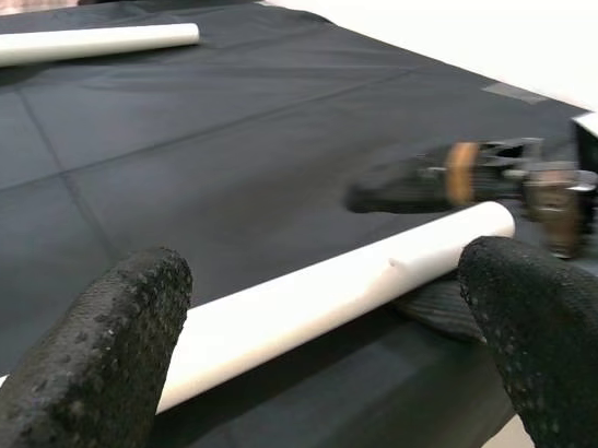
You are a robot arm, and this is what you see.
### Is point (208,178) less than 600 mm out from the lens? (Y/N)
Y.

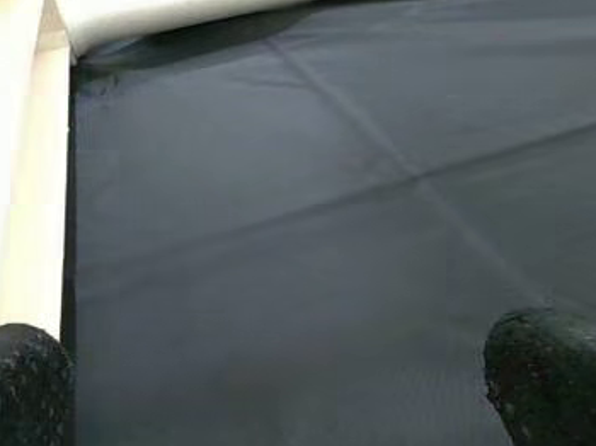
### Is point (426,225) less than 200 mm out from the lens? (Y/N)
N.

